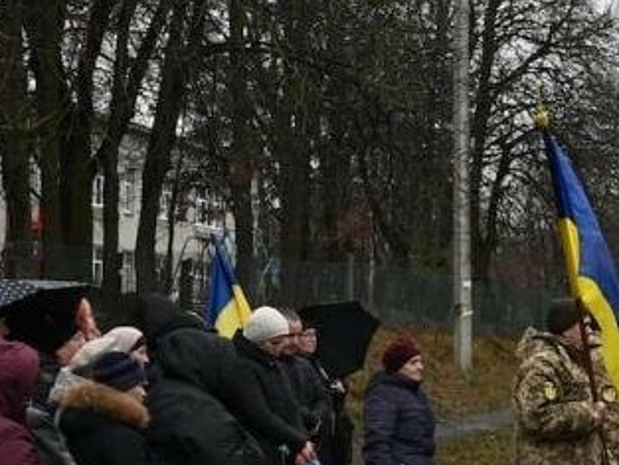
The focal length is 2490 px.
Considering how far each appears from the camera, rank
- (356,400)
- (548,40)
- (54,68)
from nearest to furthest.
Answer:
1. (54,68)
2. (356,400)
3. (548,40)

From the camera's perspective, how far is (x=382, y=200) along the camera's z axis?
49793 mm

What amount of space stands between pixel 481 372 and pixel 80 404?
33922 millimetres

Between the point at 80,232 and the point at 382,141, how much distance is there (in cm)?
504

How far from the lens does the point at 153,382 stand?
9.15m

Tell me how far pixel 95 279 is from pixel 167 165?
5.98 feet

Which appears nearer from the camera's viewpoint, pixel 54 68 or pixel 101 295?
pixel 54 68

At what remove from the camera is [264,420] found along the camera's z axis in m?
10.3

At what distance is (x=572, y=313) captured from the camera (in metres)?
10.4

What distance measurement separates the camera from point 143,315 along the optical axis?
9.96 meters

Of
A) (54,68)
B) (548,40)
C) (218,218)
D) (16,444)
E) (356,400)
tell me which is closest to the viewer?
(16,444)

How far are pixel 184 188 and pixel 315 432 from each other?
37478 mm

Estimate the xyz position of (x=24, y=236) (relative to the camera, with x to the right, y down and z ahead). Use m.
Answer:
(-3.62, 0.06, 33.70)

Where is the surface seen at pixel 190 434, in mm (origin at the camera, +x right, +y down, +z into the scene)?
(-407, 708, 8953)

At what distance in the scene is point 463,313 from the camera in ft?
124

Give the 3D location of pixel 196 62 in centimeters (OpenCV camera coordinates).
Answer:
(-128, -199, 3005)

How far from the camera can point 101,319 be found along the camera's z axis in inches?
1355

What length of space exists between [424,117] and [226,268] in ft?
69.5

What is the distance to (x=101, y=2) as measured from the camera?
28.1 m

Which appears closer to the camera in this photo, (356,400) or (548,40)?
(356,400)

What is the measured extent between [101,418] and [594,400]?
9.41ft

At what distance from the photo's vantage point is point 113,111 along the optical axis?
102 feet
